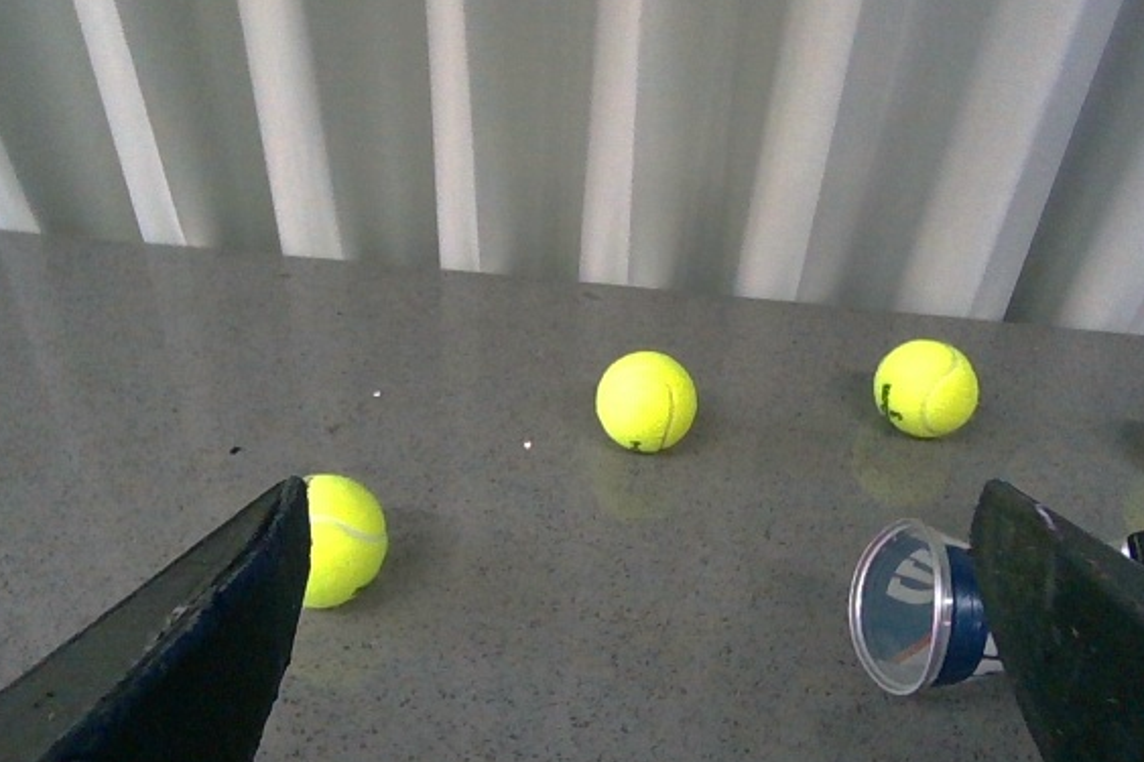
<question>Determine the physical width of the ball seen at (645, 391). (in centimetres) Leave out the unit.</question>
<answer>6.6</answer>
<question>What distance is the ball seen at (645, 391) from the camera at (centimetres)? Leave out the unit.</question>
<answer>52.8</answer>
